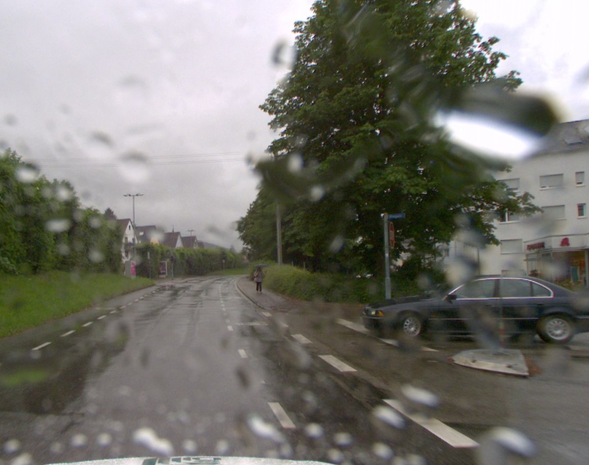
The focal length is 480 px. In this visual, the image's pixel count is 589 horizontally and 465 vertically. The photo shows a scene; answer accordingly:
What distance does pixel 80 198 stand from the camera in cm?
2713

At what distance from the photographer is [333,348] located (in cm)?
961

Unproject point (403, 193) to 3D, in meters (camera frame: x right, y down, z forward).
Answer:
(3.81, -1.37, 20.22)

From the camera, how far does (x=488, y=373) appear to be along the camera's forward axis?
7891 millimetres

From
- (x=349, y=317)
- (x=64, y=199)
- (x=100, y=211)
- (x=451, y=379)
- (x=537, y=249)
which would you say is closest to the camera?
(x=451, y=379)

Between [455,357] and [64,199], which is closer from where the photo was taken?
[455,357]

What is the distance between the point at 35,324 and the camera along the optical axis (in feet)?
40.5

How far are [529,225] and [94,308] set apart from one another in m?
44.6

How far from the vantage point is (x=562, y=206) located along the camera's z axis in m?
52.0

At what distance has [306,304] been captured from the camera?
19402mm

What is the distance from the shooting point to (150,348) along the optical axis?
29.5 ft

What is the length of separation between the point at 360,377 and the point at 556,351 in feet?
15.1

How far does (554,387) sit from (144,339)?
293 inches

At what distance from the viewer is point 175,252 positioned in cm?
7005

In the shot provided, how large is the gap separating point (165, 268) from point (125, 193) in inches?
800

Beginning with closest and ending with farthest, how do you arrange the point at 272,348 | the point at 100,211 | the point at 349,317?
the point at 272,348
the point at 349,317
the point at 100,211

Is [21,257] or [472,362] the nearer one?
[472,362]

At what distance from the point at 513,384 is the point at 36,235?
19.5 metres

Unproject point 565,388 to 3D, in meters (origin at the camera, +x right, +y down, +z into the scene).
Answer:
(3.19, 1.94, 6.85)

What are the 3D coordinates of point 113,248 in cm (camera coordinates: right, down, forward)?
(-1563, 123, 3928)

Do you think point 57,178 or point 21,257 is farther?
point 57,178

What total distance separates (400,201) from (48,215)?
16.4m

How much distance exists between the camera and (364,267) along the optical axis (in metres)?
23.5
